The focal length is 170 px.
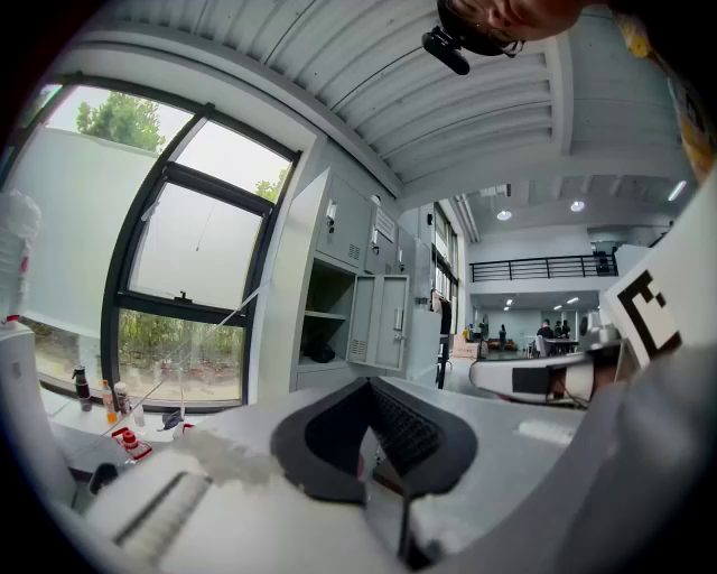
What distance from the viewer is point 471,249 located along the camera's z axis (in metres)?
4.204

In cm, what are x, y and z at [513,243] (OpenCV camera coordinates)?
(400.6, -118.2, 348.7)

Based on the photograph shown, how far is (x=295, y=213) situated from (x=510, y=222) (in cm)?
505.6

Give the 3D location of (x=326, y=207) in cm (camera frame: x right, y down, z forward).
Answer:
(-15.0, -34.8, 67.9)

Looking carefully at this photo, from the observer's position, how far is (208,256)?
0.855 m

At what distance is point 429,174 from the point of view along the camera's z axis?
158.7 cm

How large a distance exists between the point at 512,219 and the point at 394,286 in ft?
15.500

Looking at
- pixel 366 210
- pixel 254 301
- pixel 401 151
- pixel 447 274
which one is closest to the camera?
pixel 366 210

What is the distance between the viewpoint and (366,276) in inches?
30.74

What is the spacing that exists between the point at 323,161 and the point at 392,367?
4.970 feet

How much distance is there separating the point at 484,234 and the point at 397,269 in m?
4.653

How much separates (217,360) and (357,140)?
209.5cm

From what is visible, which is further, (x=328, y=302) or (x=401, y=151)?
(x=401, y=151)

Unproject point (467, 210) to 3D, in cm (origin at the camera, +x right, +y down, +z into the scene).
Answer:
(241.5, -178.6, 327.4)

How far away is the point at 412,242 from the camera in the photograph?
48.77 inches

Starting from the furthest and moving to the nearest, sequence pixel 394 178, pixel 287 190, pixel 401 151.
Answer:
1. pixel 394 178
2. pixel 401 151
3. pixel 287 190

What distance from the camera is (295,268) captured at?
665 millimetres

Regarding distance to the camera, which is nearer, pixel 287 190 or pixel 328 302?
pixel 328 302

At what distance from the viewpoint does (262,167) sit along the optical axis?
1073 mm

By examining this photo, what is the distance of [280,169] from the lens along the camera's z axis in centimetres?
118.1

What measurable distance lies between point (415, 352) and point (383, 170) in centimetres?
172.9

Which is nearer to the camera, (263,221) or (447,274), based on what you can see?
(263,221)

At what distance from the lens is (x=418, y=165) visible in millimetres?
1521
